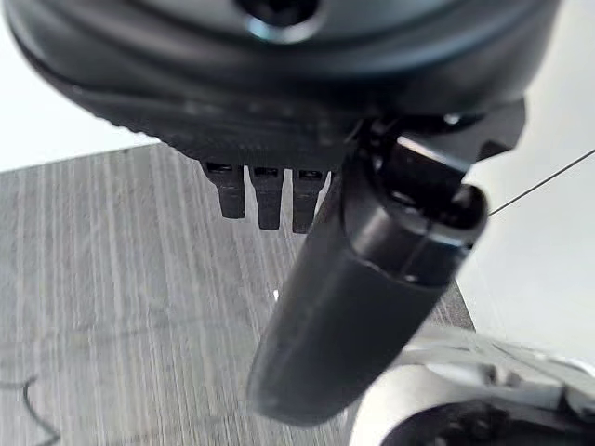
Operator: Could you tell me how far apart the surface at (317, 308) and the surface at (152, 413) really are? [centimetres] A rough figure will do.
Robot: 70cm
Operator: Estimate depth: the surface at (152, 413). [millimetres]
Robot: 576mm
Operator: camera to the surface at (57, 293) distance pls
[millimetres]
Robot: 642mm
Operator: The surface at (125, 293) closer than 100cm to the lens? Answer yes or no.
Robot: yes
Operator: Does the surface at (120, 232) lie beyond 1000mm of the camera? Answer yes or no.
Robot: no
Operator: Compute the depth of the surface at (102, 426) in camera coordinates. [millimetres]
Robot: 566mm
